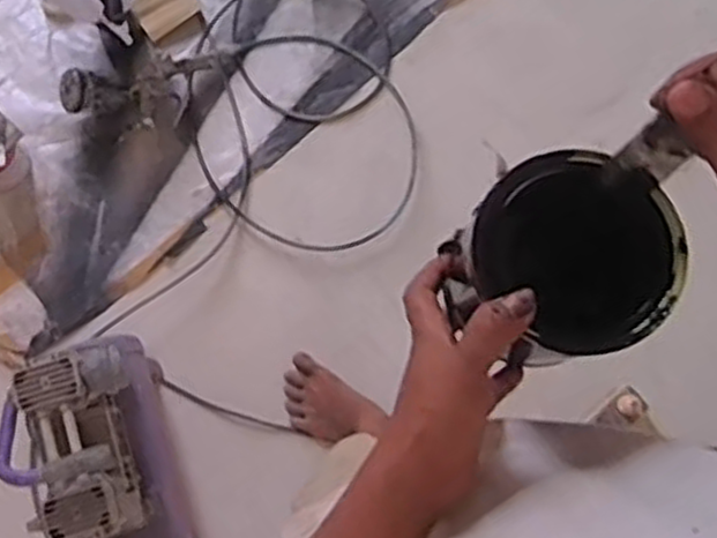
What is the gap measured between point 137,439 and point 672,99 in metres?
1.011

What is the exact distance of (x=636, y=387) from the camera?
1.436m

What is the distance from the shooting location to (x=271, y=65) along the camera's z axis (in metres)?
1.524

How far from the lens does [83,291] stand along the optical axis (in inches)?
56.71

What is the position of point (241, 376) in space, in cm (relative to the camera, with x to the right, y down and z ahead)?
(-20.1, 18.4, 144.4)

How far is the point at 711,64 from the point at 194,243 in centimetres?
116.3

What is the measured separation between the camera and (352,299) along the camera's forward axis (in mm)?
1460

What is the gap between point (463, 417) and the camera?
0.450m

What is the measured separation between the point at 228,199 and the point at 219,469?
460mm

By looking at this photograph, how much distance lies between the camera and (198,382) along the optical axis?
1.430m

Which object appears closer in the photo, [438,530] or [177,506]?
[438,530]

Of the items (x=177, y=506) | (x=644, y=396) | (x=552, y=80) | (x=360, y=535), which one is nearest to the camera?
(x=360, y=535)

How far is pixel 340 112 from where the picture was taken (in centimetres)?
151.2

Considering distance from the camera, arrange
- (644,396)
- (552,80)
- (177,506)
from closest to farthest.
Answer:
(177,506) → (644,396) → (552,80)

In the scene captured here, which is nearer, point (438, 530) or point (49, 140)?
point (438, 530)

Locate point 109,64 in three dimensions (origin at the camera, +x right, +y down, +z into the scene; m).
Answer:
(-0.462, -0.380, 1.522)

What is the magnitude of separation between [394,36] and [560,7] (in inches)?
12.89

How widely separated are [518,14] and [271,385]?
82.6 cm

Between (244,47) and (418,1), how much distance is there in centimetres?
33.6

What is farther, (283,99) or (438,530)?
(283,99)

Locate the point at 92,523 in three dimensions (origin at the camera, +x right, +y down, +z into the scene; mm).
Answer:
(-328, 313, 1030)

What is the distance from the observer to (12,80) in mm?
1506

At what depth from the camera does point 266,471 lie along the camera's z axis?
140.6cm
